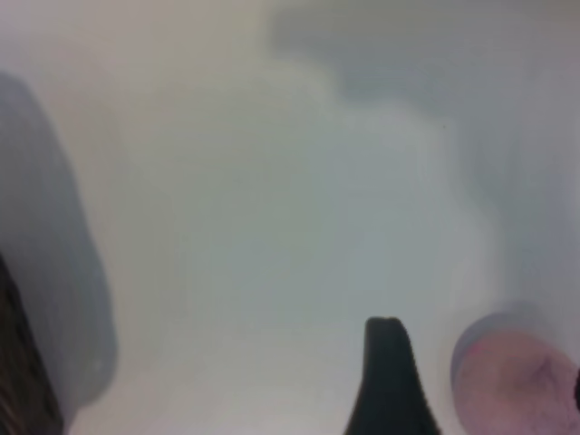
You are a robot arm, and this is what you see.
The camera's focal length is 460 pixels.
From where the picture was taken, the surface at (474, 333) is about 30 centimeters away.
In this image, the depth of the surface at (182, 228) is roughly 31 centimeters.
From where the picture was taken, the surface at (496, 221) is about 31 centimeters away.
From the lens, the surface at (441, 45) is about 32 centimeters away.
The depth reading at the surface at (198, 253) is 31 centimeters.
